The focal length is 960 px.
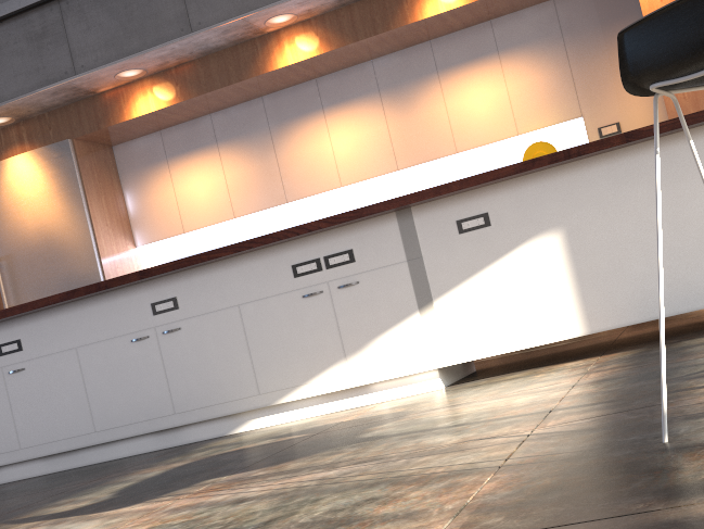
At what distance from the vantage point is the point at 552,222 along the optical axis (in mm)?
4518

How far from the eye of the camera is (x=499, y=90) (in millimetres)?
7269

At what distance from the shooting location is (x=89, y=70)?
23.8 feet

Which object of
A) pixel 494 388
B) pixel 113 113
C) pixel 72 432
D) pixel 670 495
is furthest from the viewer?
pixel 113 113

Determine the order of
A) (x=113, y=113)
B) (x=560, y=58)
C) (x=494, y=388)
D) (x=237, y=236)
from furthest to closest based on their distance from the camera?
1. (x=237, y=236)
2. (x=113, y=113)
3. (x=560, y=58)
4. (x=494, y=388)

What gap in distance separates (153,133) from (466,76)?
2.73m

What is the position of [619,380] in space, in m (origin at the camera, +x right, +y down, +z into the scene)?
(0.90, 0.39, 3.19)

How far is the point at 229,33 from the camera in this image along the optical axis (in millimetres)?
7106

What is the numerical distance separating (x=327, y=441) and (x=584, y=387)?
961mm

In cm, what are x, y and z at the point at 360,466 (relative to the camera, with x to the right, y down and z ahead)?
(2, 56, 263)

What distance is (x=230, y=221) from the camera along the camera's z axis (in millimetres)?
8085

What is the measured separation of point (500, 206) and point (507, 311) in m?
0.50

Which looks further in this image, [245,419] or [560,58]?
[560,58]

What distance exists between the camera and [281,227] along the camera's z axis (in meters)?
8.14

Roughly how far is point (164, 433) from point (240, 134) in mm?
3362

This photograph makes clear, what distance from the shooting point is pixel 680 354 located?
3.58m

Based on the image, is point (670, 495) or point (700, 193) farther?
point (700, 193)

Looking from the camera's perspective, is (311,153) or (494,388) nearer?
(494,388)

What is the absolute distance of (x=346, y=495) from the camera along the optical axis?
86.3 inches

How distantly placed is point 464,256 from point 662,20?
2840 mm

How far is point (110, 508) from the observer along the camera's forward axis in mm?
3073

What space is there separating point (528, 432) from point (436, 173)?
17.5ft

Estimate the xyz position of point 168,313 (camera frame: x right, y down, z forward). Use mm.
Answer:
(-986, 265, 5210)
